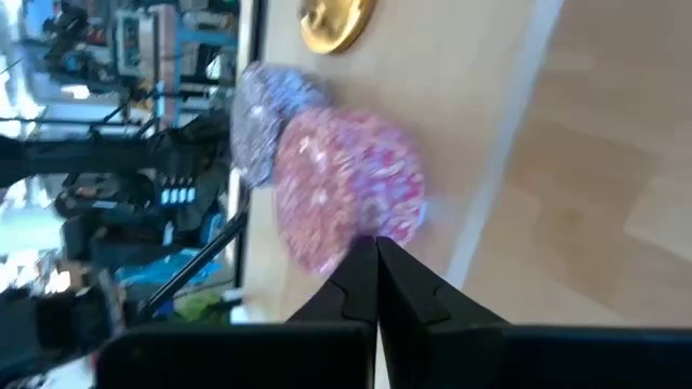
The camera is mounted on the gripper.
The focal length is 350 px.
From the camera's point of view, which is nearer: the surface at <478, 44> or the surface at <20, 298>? Should be the surface at <478, 44>.
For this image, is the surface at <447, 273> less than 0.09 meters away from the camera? no
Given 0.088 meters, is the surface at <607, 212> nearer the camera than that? no
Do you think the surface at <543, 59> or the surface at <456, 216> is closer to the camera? the surface at <456, 216>
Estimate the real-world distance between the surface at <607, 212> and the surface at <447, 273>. It comes to 0.145 meters.
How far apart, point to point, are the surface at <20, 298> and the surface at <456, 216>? roughly 0.330 meters
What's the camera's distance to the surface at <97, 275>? Depth: 0.326 meters.
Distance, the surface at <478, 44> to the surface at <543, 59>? Approximately 0.158 meters.
